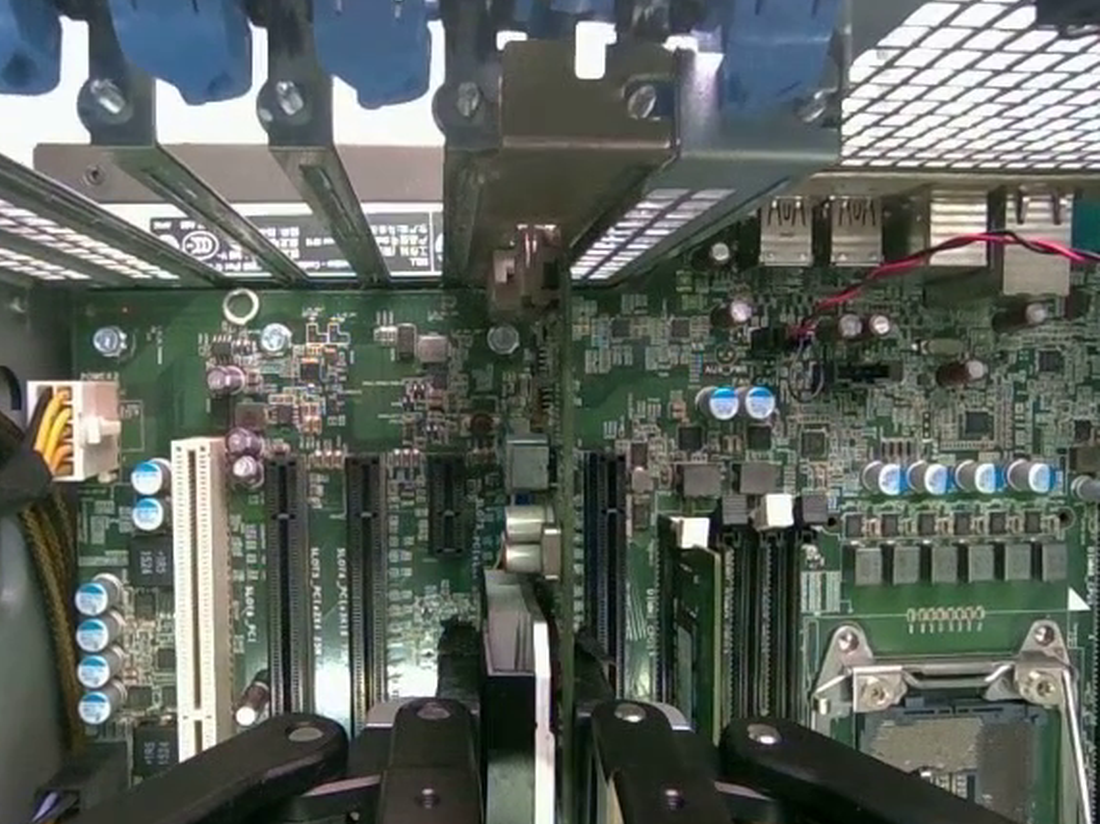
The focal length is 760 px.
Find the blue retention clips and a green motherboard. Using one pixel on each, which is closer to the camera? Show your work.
Blue retention clips: at (178, 25), depth ≈ 7.4 cm
Green motherboard: at (349, 389), depth ≈ 19.6 cm
Depths: 7.4 < 19.6
Closer to the camera: blue retention clips
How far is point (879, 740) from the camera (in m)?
0.203
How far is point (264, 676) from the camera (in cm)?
19.5
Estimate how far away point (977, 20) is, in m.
0.098
